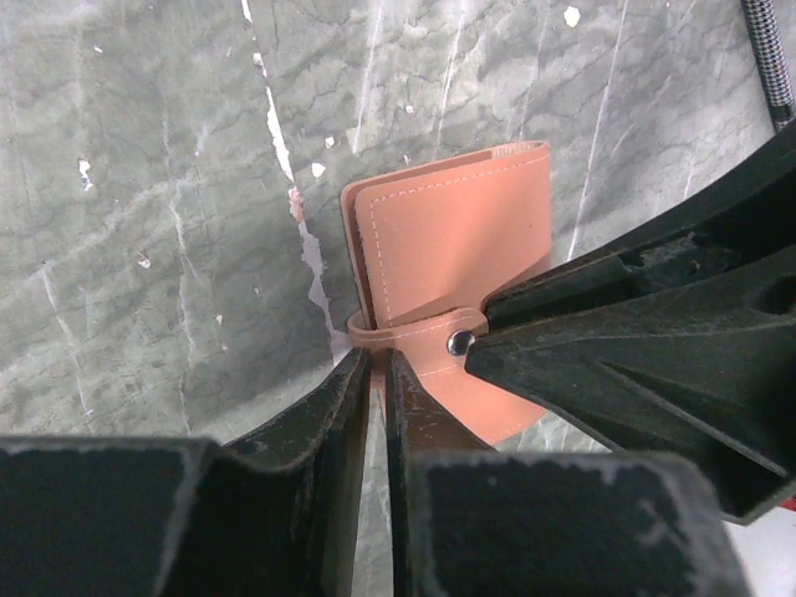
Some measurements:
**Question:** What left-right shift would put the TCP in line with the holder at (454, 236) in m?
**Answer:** 0.016 m to the right, more or less.

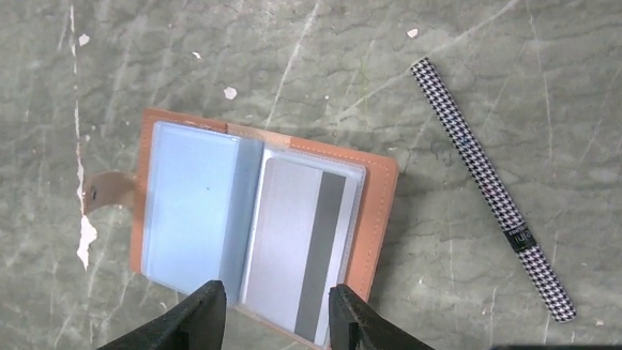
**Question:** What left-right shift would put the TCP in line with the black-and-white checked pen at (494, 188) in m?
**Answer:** 0.089 m to the right, more or less.

